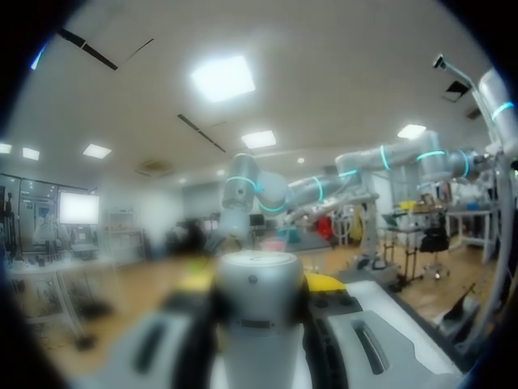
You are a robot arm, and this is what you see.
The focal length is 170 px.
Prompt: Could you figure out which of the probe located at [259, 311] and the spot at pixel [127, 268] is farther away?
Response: the spot at pixel [127, 268]

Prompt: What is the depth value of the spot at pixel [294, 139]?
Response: 342cm

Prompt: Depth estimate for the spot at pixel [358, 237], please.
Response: 382cm

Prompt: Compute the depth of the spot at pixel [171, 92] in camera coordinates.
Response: 159cm

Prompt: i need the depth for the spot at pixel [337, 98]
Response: 205cm

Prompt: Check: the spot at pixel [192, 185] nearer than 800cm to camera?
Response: yes

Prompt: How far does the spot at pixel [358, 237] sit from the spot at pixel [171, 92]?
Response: 479cm

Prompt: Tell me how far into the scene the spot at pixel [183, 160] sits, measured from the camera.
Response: 377cm

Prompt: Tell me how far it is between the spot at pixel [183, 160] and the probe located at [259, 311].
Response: 429cm

